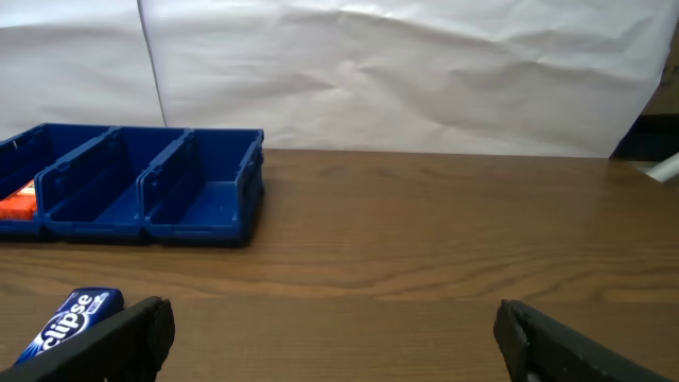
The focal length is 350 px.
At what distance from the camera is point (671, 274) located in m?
0.37

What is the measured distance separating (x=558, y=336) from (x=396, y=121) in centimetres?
52.9

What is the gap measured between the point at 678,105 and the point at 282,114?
0.78m

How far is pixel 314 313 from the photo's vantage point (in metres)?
0.31

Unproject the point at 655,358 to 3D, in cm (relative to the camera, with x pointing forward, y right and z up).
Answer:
(28.1, 25.7, -13.3)

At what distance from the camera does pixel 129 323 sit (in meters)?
0.08

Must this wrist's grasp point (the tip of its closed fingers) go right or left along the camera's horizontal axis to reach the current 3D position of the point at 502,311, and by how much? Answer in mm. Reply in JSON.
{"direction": "right", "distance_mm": 46}

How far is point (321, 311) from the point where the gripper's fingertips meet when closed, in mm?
223

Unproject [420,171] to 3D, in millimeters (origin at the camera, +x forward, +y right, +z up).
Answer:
(561, 134, 37)

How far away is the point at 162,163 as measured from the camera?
36.5cm

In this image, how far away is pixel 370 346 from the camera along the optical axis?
0.28 metres

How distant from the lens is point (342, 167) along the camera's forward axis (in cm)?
56.6

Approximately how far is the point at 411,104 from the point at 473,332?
1.237ft

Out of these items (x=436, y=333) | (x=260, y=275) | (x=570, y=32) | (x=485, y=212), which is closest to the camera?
(x=436, y=333)

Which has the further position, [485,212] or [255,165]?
[485,212]

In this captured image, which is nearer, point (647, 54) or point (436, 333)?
point (436, 333)

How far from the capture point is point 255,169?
16.45 inches

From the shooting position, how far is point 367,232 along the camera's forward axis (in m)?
0.41

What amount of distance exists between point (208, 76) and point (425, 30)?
13.28 inches

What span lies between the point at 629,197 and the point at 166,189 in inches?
25.24

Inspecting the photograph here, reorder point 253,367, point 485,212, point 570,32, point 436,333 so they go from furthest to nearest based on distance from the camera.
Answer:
point 570,32, point 485,212, point 436,333, point 253,367

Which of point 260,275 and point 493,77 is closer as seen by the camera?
point 260,275

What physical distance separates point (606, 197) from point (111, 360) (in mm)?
629

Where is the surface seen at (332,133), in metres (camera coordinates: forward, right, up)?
(0.588, -0.009, 0.103)

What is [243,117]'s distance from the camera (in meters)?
0.57

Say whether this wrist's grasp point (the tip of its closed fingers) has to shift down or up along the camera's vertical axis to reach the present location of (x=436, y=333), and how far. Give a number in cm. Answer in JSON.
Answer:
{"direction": "down", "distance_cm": 8.7}

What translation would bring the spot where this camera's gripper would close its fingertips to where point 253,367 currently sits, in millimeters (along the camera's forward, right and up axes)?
(160, -64, -100)
